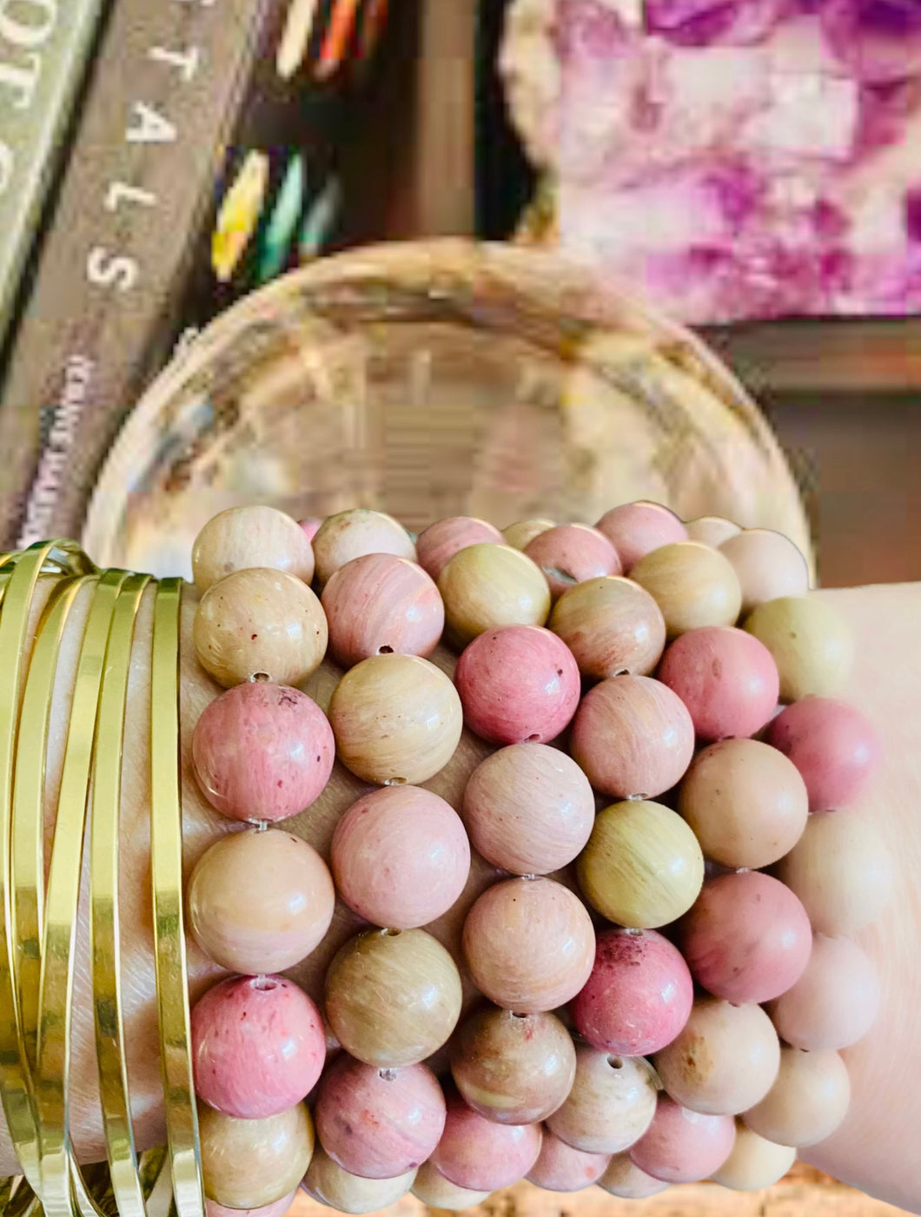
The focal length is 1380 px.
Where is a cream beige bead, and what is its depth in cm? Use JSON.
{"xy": [744, 803], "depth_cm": 12.6}
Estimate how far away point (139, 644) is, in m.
0.129
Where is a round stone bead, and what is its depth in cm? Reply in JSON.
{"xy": [259, 901], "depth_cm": 11.2}
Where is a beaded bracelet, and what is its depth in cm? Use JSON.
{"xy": [504, 849], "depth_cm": 12.2}
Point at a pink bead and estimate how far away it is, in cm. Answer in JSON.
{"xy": [261, 751], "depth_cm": 11.6}
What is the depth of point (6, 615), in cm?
12.4
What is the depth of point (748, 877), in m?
0.128
